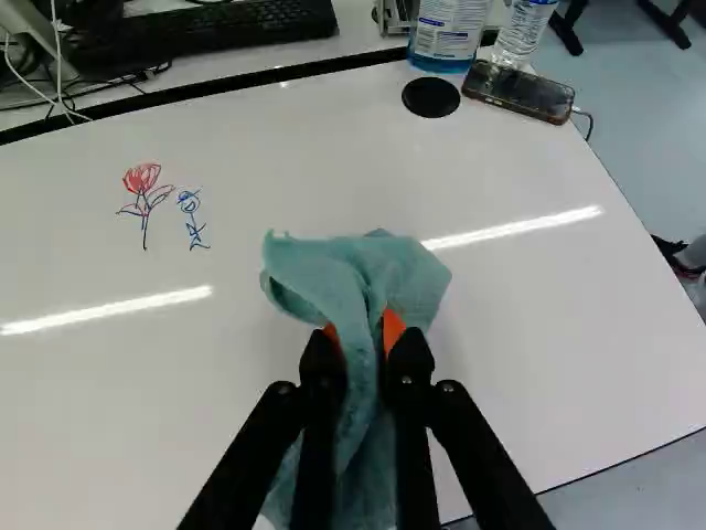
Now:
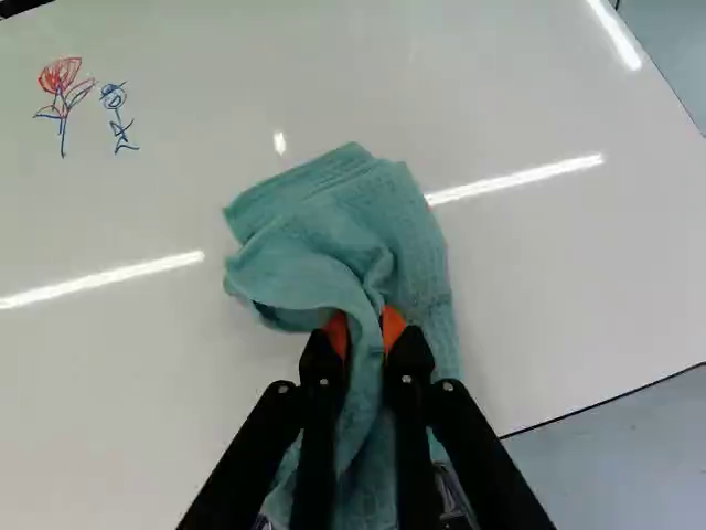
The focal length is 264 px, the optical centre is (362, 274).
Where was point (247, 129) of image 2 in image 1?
[295, 236]
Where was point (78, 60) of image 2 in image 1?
[158, 166]
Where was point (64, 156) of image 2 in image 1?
[145, 249]
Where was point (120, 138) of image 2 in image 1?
[194, 238]
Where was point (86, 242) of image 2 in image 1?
[161, 323]
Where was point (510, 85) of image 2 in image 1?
[499, 209]
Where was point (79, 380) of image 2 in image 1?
[148, 444]
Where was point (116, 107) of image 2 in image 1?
[191, 211]
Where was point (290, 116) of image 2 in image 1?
[329, 227]
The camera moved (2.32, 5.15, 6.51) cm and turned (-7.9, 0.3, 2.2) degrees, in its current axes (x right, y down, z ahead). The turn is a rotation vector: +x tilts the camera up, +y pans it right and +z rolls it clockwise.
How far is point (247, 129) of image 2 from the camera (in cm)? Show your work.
Same point in image 1: (295, 236)
Lens distortion: small
Without the rotation = (295, 236) rotated by (7.9, -0.3, -2.2) degrees = (289, 201)
Shift in y = 201 - 129 = 72 px
Pixels from centre = 201 - 274 = -73 px
Depth = (focal length * move down - pixels from centre * move ahead) / shift = (264 * 5.15 - (-73) * 6.51) / 72 = (1359.6 - (-475.23)) / 72 = 1834.83 / 72 = 25.5 cm
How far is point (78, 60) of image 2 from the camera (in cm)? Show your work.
Same point in image 1: (158, 166)
Lens distortion: too large to triangulate
Depth by eye: about 27.8 cm
